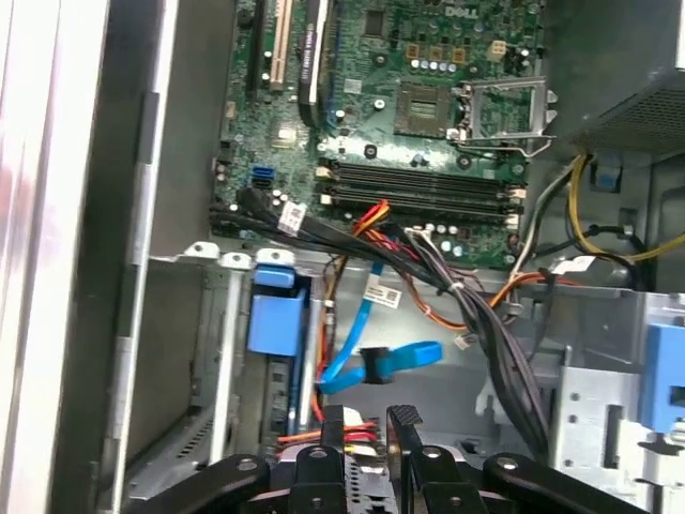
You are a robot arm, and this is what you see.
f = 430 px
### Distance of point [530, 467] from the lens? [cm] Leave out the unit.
10.5

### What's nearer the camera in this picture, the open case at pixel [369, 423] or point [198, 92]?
open case at pixel [369, 423]

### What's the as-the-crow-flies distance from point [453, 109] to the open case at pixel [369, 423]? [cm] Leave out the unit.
24.8

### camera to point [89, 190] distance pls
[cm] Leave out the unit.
17.9

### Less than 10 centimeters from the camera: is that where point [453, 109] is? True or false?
False.

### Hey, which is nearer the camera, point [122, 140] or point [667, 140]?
point [122, 140]

